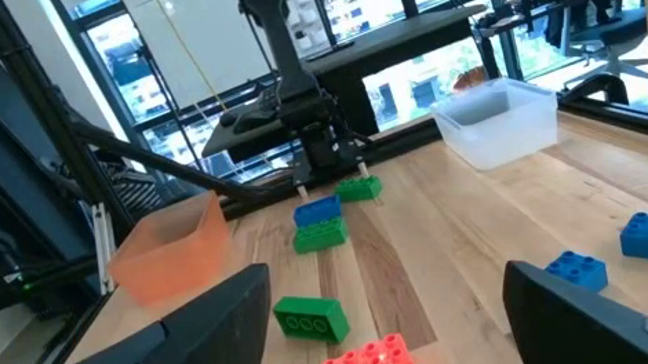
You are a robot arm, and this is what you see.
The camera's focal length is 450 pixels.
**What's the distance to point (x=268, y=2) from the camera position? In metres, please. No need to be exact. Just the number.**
0.72

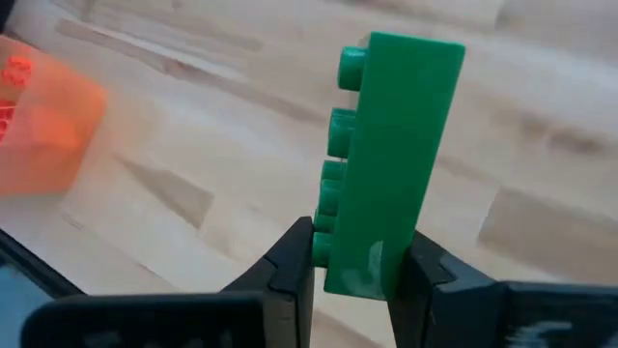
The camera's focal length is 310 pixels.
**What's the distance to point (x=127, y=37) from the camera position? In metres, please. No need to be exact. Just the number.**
0.31

